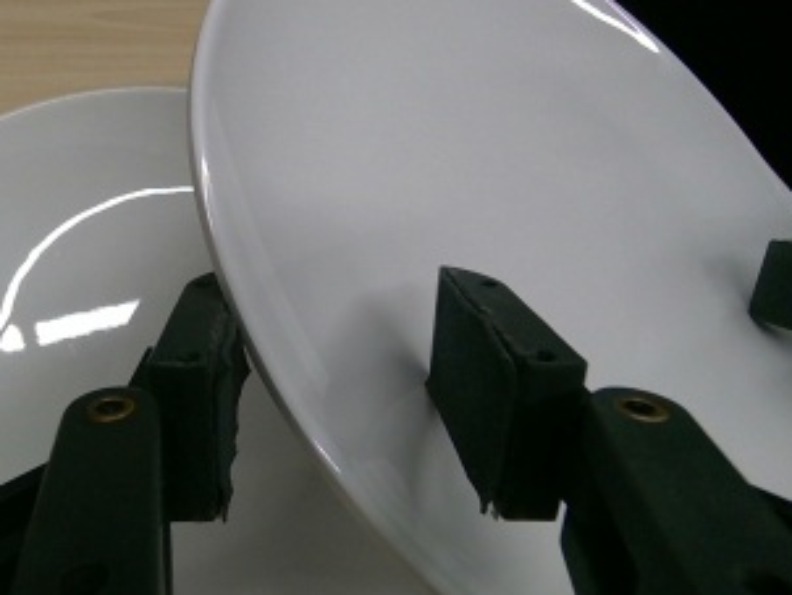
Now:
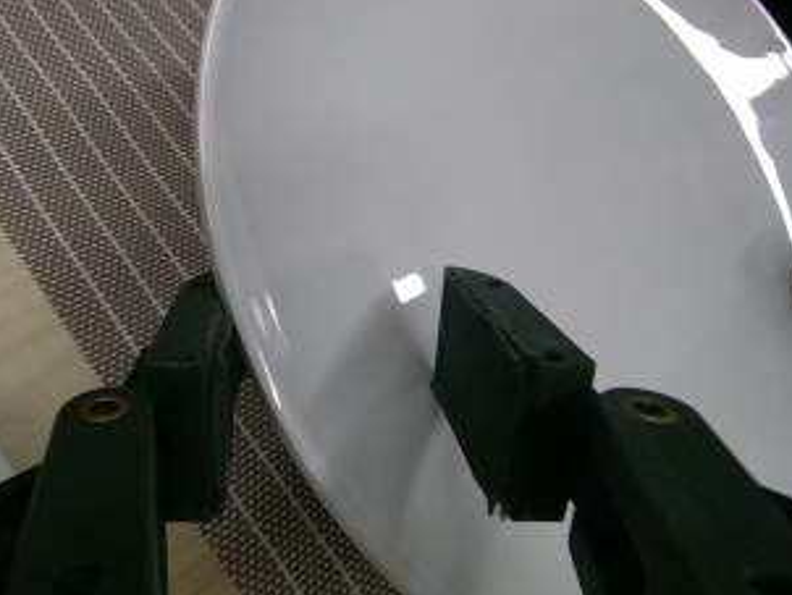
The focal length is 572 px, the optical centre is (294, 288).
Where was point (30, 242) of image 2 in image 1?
hidden
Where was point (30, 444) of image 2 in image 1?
hidden
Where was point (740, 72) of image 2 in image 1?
out of view
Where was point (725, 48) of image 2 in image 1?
out of view
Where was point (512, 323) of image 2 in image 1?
on the gripper
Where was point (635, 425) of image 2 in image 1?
on the gripper
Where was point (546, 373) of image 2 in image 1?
on the gripper
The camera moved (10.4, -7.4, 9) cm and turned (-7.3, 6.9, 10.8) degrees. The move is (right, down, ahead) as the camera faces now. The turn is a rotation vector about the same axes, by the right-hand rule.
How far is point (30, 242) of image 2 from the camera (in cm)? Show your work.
Same point in image 1: hidden, so can't triangulate
Depth: about 16.3 cm
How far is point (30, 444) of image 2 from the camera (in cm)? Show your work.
Same point in image 1: hidden, so can't triangulate
Depth: about 13.8 cm
